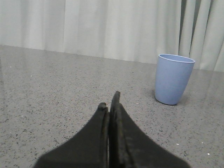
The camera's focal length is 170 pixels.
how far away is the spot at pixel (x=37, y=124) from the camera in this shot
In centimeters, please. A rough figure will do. Close to 27 centimeters.
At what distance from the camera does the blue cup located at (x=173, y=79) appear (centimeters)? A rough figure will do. The depth is 36 centimeters.
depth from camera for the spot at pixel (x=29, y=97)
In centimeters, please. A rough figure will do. It's roughly 35 centimeters from the lens.
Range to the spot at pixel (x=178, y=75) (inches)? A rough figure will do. 14 inches.
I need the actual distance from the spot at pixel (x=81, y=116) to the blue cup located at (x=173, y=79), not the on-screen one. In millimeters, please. Looks like 205 millimeters.
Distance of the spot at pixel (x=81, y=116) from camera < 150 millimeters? nope
